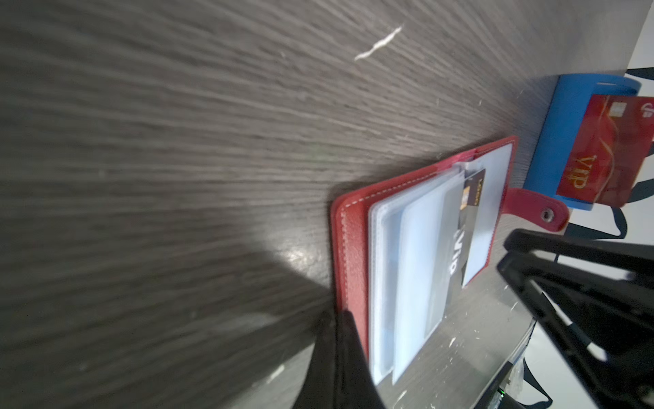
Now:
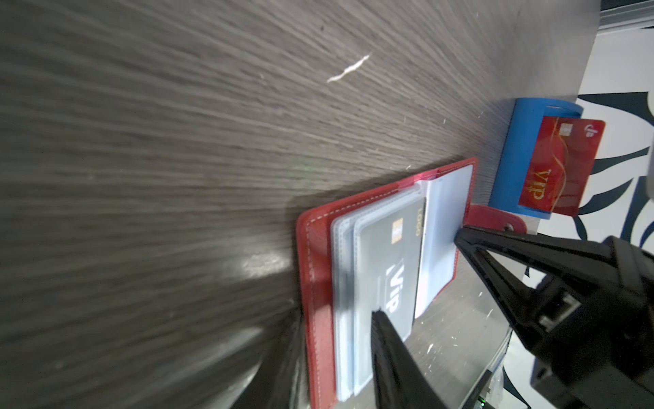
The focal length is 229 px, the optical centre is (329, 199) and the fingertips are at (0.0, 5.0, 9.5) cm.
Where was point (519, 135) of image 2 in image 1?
[562, 116]
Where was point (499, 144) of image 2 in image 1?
[537, 127]
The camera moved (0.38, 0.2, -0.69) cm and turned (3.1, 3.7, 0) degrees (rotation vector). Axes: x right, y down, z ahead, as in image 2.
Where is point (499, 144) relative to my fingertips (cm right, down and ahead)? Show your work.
In image 1: (537, 127)
Lens distortion: small
With the camera's turn undone = (537, 127) rotated by (-3.1, -3.7, 0) degrees = (509, 144)
Shift in x = 509 − 499 = 10 px
Pixels from centre = 509 − 329 = 180 px
Depth = (focal length × move right − pixels from centre × move ahead) / shift = (229 × 0.38 − 180 × (-0.69)) / 10 = (87.02 − (-124.2)) / 10 = 211.22 / 10 = 21.1 cm
Right of the camera ≈ 15.7 cm
Down from the camera ≈ -4.7 cm
Offset = (right, down, depth) − fingertips = (15.7, -4.7, 21.1) − (0.0, 5.0, 9.5) = (15.7, -9.7, 11.6) cm
Is that point where the fingertips would close? no
